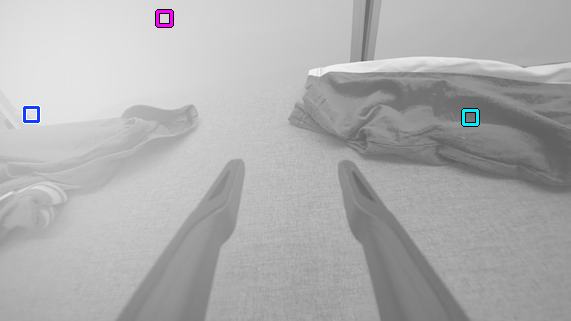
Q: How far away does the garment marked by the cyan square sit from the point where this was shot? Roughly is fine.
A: 0.19m.
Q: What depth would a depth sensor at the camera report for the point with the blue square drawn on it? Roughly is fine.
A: 0.74m.
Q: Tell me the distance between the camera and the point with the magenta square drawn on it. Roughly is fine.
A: 0.56m.
